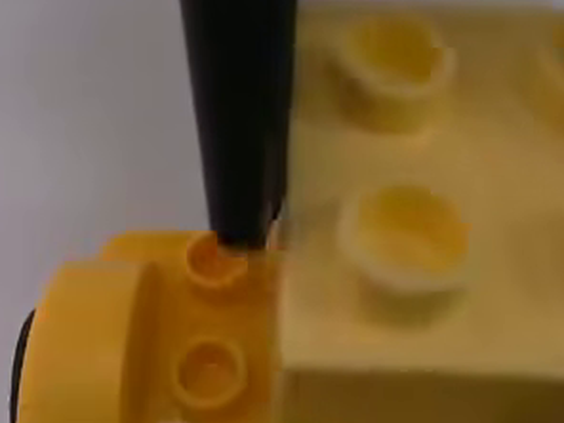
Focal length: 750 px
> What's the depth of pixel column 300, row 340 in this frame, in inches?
2.0 inches
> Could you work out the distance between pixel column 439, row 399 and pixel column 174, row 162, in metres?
0.094 metres
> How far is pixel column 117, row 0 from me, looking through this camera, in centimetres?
16.5 centimetres
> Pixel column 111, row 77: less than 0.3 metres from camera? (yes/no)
yes
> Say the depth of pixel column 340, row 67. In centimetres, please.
6.0 centimetres
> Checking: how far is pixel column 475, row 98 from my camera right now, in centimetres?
6.1 centimetres
